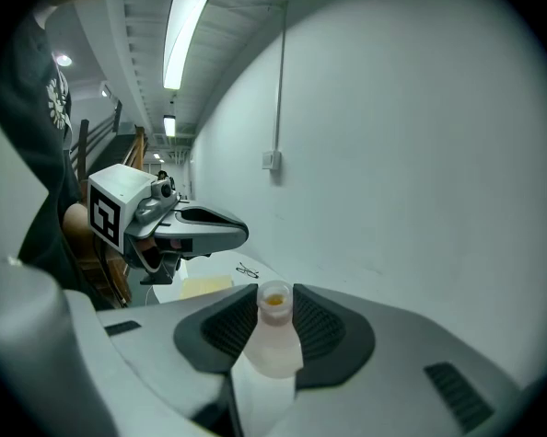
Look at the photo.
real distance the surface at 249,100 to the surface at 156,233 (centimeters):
105.3
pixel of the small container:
274,343
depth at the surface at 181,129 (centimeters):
285.1
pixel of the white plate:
white plate not found
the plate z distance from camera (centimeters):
no plate in this image
